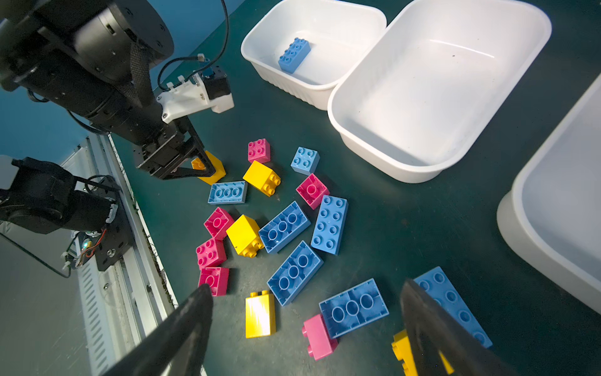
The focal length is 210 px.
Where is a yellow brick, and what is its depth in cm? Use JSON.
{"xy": [264, 179], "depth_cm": 30.4}
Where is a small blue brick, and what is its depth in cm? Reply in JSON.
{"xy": [286, 282], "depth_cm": 25.4}
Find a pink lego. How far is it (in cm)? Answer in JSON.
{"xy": [322, 346], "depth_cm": 20.3}
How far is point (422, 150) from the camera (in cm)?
27.8
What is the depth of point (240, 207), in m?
0.333
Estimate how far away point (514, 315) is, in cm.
19.3
